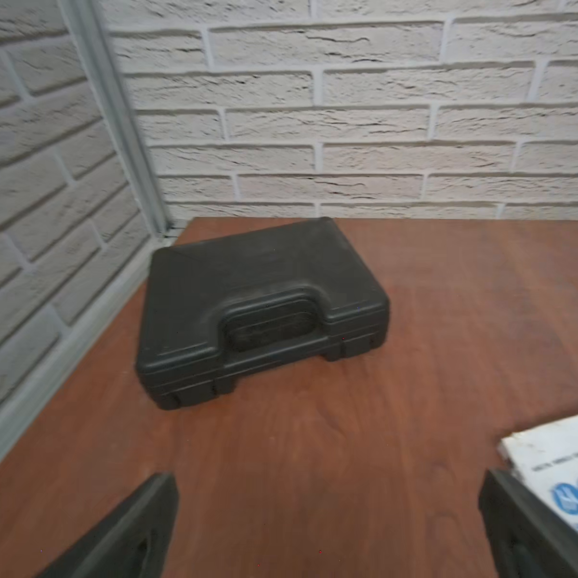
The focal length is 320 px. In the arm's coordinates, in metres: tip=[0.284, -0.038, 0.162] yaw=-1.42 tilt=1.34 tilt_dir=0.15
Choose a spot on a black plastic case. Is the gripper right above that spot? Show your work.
Black plastic case: at (261, 308)
Where the gripper would land: below the image
Gap right in the image ≈ -0.071 m
Gap up in the image ≈ 0.194 m
Image right, in the arm's axes = (cos(yaw), sin(yaw)) = (cos(-1.42), sin(-1.42)) = (0.150, -0.989)
Image up, in the arm's axes = (-sin(yaw), cos(yaw)) = (0.989, 0.150)
Move = gap right × image right + gap up × image up = -0.071 × (0.150, -0.989) + 0.194 × (0.989, 0.150) = (0.181, 0.099) m
Goal = tip + move = (0.284, -0.038) + (0.181, 0.099) = (0.465, 0.061) m
Length of the move = √(0.181² + 0.099²) = 0.206 m
Lined up (within 0.02 m)? 0.206 ≥ 0.02, so no
